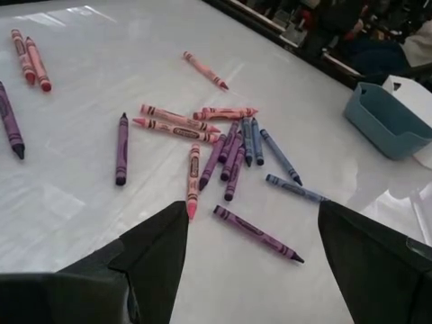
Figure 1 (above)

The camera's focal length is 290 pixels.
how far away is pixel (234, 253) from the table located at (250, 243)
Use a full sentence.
The table located at (250, 243) and pixel (234, 253) sit about 0.019 m from each other.
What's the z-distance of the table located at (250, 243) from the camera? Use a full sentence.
The table located at (250, 243) sits 0.234 m from the camera.
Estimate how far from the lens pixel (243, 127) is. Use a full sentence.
The camera sees pixel (243, 127) at a depth of 0.338 m.
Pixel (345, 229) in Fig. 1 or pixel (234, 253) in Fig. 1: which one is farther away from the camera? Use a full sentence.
Checking pixel (345, 229) in Fig. 1 against pixel (234, 253) in Fig. 1, the farther from the camera turns out to be pixel (234, 253) in Fig. 1.
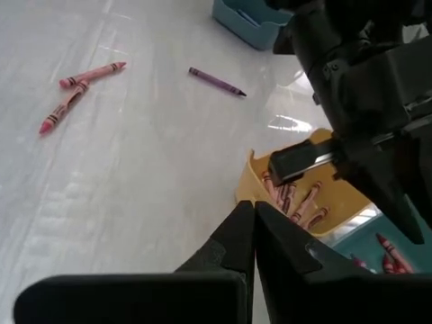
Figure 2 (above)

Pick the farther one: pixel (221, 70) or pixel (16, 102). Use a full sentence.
For pixel (221, 70) versus pixel (16, 102), the deeper object is pixel (221, 70).
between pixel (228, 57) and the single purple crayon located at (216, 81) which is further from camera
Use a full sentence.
Looking at pixel (228, 57) and the single purple crayon located at (216, 81), the one further back is pixel (228, 57).
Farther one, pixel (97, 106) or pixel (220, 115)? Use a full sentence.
Seen from the camera, of pixel (97, 106) and pixel (220, 115) the further one is pixel (220, 115).
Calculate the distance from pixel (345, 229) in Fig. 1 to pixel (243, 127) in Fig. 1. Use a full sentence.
The distance of pixel (345, 229) in Fig. 1 from pixel (243, 127) in Fig. 1 is about 0.260 m.
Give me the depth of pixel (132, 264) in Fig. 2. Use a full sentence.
The depth of pixel (132, 264) in Fig. 2 is 0.227 m.
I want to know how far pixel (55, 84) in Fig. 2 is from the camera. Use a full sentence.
Measured from the camera, pixel (55, 84) in Fig. 2 is 0.324 m away.
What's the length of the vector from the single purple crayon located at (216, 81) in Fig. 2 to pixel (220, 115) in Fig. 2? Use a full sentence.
The actual distance between the single purple crayon located at (216, 81) in Fig. 2 and pixel (220, 115) in Fig. 2 is close to 0.076 m.
